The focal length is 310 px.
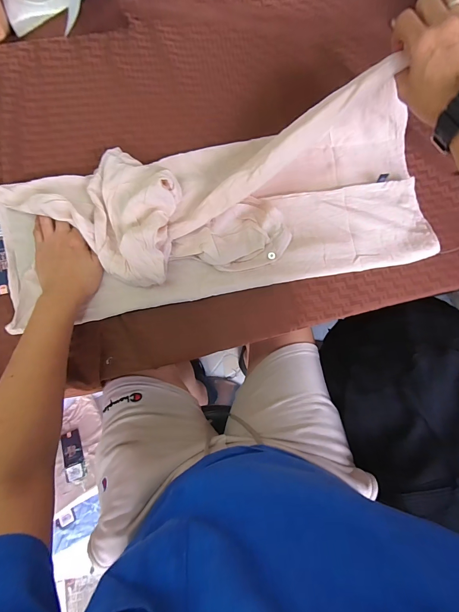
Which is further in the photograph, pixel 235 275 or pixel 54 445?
pixel 235 275

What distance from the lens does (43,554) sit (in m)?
0.255

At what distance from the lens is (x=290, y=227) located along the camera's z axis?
19.40 inches

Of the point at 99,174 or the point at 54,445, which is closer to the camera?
the point at 54,445

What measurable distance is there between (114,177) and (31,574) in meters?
0.438

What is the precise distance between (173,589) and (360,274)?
454mm

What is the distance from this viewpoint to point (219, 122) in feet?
1.686

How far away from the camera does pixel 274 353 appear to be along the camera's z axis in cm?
57.5

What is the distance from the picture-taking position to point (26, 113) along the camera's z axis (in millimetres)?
477

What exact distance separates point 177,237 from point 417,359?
42.9cm

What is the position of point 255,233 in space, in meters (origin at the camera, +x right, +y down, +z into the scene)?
(0.040, -0.111, 0.474)

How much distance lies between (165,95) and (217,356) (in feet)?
2.592

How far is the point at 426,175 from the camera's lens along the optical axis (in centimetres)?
52.6

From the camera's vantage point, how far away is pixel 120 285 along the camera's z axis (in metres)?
0.454

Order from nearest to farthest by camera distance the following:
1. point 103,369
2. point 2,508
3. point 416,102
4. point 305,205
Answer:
point 2,508
point 416,102
point 103,369
point 305,205

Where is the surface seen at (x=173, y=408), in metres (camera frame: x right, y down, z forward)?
(-0.095, 0.175, 0.529)

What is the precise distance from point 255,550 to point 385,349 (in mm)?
376

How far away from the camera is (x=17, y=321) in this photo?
16.67 inches

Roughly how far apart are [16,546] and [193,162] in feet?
1.595

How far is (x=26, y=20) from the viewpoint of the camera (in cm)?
52.5

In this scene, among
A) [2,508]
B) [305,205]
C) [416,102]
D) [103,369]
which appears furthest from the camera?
[305,205]

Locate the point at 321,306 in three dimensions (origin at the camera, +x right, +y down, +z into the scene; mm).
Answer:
(145, 1, 486)
